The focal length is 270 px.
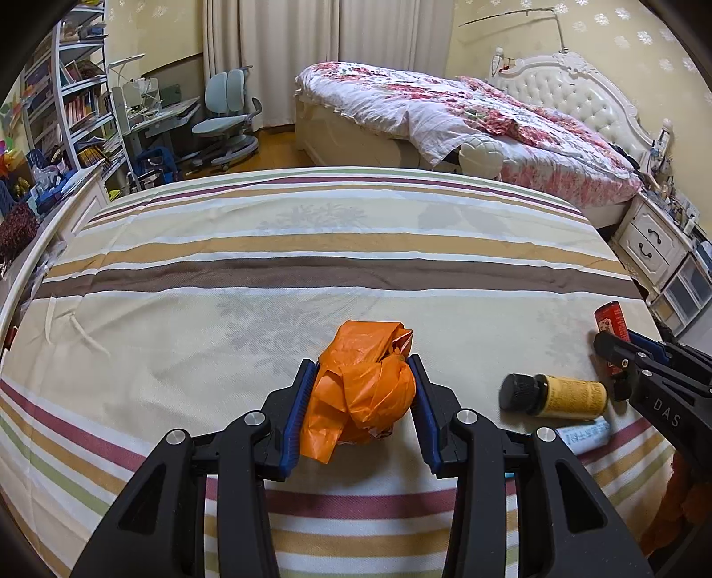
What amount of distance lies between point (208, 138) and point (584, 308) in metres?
2.804

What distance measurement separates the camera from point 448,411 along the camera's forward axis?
8.1 cm

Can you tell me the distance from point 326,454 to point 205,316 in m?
0.127

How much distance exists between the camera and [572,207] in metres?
0.303

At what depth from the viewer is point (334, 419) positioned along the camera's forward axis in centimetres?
8.5

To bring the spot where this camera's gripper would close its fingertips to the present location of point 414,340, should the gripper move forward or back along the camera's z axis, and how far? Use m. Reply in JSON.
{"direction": "forward", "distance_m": 0.023}

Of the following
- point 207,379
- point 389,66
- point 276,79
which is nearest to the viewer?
point 207,379

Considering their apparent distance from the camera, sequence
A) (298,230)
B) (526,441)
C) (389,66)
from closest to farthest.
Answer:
(526,441)
(298,230)
(389,66)

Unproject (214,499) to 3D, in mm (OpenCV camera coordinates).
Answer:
(-69, 95, 90)

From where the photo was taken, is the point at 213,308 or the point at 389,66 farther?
the point at 389,66

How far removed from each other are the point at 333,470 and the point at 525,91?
2951 millimetres

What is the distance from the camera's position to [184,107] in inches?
49.22

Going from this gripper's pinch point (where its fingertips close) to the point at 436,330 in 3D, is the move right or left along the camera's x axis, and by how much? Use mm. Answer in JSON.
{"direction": "right", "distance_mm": 46}

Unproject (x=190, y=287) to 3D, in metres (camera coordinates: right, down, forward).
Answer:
(-0.124, -0.009, 0.173)

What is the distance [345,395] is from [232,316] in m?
0.107

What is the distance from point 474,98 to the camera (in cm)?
94.1

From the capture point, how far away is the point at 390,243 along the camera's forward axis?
0.681 ft

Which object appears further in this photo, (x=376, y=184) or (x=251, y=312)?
(x=376, y=184)

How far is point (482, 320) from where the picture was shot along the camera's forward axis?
0.536 ft

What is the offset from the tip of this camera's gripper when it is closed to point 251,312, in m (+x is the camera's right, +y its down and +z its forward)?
(-0.068, -0.026, 0.031)

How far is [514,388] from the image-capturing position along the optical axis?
0.115 metres

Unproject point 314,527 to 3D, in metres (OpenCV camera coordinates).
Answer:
(-0.020, 0.101, 0.088)

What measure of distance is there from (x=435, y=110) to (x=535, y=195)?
1.180ft

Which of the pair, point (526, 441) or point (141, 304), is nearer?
point (526, 441)

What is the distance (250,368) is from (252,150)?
225.2 centimetres

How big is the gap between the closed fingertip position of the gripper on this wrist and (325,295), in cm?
5.9

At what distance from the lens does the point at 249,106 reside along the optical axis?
5.762ft
